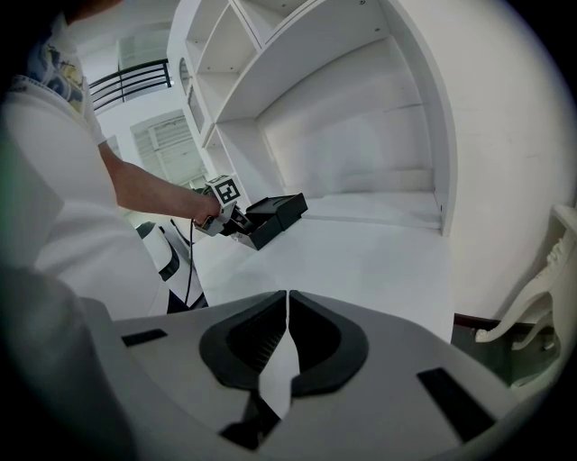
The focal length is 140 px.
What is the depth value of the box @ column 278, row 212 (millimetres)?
about 427 millimeters
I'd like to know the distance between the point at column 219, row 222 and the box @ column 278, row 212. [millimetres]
about 177 millimeters
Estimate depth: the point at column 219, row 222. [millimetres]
about 341 millimeters
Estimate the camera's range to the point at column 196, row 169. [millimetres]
about 3935 millimeters
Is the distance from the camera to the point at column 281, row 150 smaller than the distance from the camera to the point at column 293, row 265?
no
